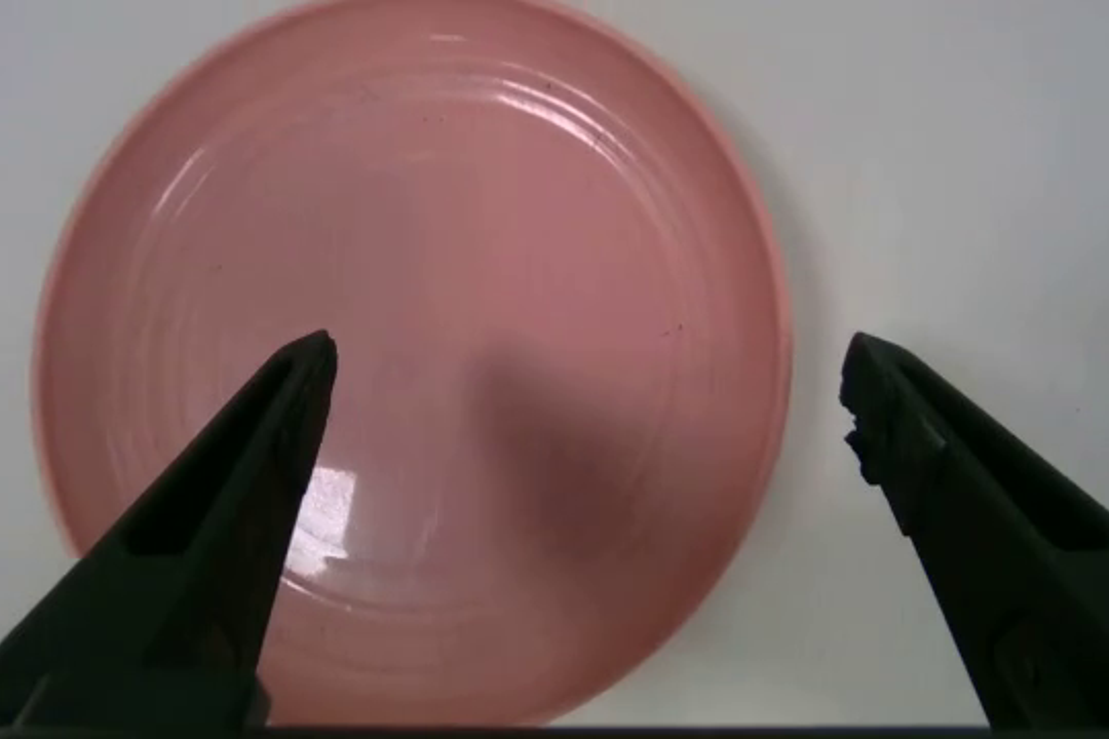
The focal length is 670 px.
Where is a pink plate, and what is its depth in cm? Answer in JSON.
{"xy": [415, 352], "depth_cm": 17.0}
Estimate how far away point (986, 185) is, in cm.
15.7
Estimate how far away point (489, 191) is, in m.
0.166
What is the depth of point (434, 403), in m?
0.168
